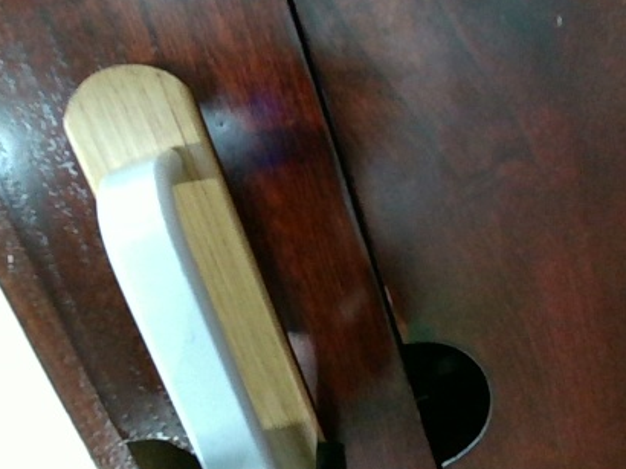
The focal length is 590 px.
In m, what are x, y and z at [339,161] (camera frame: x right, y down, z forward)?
(0.007, -0.018, 0.147)

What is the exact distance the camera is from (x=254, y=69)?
14.1 cm

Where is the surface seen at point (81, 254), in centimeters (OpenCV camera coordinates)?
(-6.0, 0.5, 15.3)

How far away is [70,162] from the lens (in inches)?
5.78

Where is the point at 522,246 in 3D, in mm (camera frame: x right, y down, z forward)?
(55, 3, 155)

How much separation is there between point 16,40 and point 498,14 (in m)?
0.112

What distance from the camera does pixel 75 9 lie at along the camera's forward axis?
13.7cm

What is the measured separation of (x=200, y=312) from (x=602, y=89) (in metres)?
0.109

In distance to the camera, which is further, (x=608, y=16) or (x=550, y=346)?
(x=550, y=346)

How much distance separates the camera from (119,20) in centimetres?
13.8

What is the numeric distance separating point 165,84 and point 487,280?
95mm

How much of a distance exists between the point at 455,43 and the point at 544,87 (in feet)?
0.080

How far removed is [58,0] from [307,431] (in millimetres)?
119

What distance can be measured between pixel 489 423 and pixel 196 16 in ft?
0.441

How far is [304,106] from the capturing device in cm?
14.4

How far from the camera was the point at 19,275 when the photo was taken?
0.155 m

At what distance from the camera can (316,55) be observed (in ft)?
0.461

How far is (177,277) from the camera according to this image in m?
0.120

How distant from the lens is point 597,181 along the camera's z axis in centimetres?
15.1

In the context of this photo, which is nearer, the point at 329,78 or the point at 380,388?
the point at 329,78
